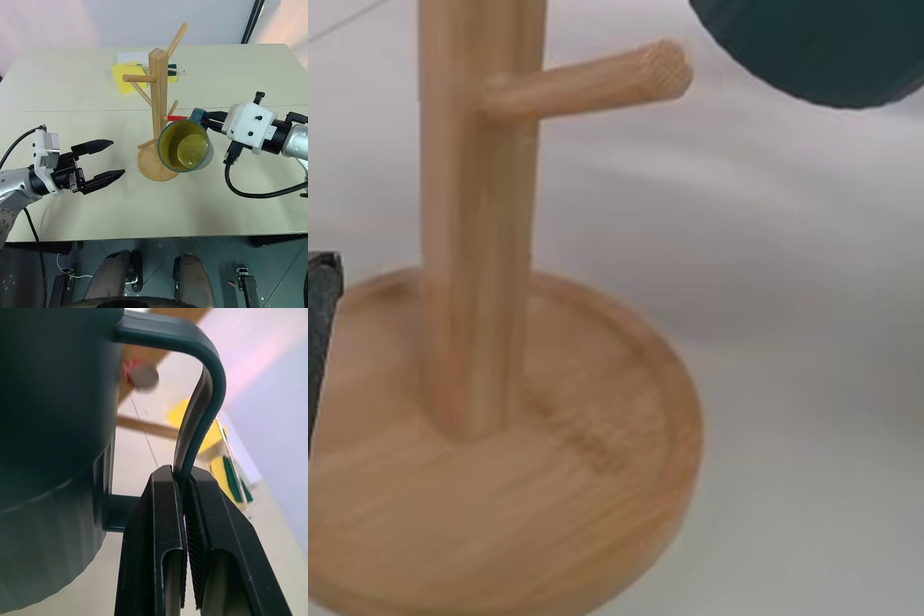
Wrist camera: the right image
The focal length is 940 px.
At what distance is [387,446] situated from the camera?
24.7cm

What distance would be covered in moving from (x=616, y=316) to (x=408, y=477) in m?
0.086

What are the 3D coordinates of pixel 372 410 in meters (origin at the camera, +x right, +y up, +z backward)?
(-0.066, -0.028, -0.255)

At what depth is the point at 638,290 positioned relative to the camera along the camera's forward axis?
325 mm

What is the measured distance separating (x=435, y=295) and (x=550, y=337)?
7.4cm

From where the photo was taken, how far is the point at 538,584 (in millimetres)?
226

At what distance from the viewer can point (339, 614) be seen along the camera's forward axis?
0.221 metres

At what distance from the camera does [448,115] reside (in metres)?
0.188

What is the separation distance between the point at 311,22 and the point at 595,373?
283 mm

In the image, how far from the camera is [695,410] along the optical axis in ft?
0.885

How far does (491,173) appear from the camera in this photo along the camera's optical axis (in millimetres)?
198

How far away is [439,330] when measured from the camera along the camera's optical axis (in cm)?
22.7

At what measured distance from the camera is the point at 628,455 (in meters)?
0.257

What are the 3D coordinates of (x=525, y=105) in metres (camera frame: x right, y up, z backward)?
(-0.018, 0.039, -0.178)

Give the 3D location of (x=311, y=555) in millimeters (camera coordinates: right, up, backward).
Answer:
(-72, -58, -224)

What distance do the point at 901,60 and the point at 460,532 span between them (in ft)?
0.496

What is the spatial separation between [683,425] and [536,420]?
0.041m
